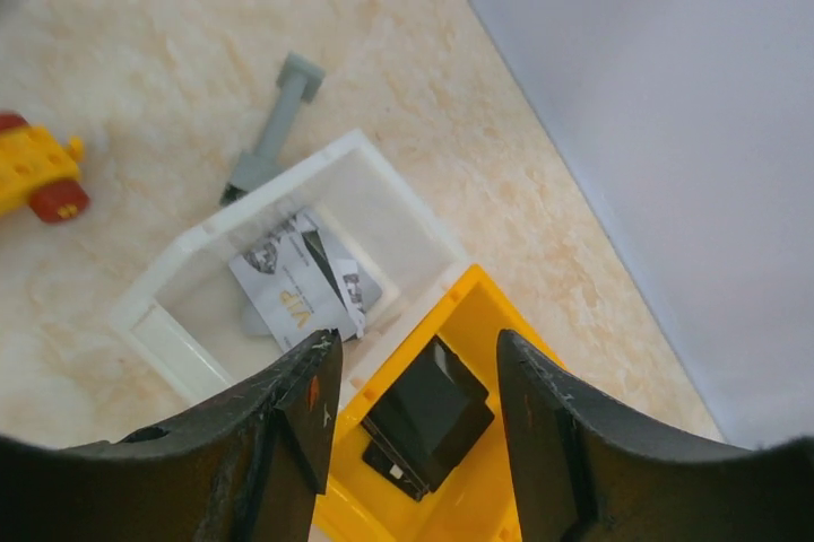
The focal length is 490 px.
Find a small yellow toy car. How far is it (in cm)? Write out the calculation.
Pixel: (14, 172)
Edges: (8, 111), (18, 207)
Span in the image = √((18 - 8)² + (207 - 111)²) = 97 px
Actual span ≈ 5.3 cm
Distance = focal length · actual span / span in the image = 490 · 5.3 / 97 = 26.8 cm
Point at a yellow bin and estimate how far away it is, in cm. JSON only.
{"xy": [476, 491], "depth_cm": 32.0}
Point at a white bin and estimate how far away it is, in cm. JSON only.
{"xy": [383, 223], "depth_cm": 34.6}
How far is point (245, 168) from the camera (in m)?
0.32
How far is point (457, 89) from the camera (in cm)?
52.2
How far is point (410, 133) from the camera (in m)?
0.46
